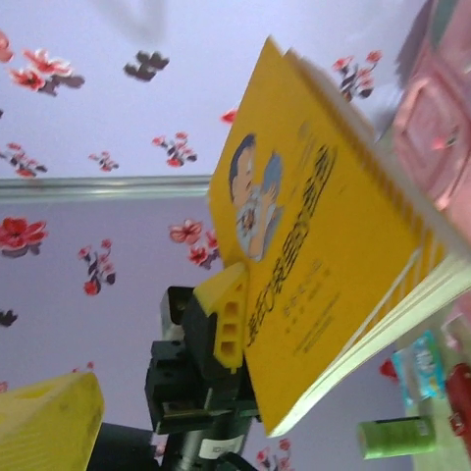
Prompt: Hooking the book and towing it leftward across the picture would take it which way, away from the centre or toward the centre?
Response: Toward the centre.

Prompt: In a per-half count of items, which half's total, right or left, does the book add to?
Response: Right.

